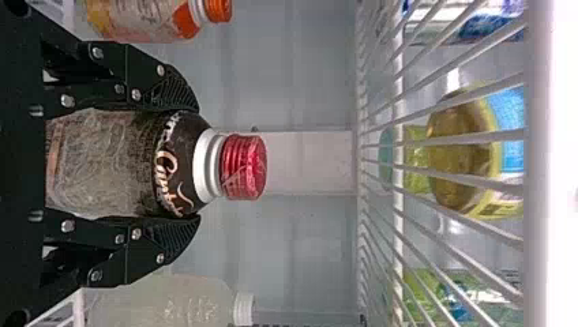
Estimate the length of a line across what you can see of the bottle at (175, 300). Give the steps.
Physical size ≈ 14.9 cm
Edges: (97, 300), (252, 300)
Apparent size = 252 − 97 = 155 px
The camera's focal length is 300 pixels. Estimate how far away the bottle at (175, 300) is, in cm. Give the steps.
Depth = focal length × physical size / apparent size = 300 × 14.9 / 155 = 28.8 cm
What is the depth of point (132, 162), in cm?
15.4
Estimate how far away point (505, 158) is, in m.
0.118
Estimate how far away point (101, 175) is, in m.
0.160
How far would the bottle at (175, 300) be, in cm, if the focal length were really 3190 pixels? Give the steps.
Depth = focal length × physical size / apparent size = 3190 × 14.9 / 155 = 306.7 cm
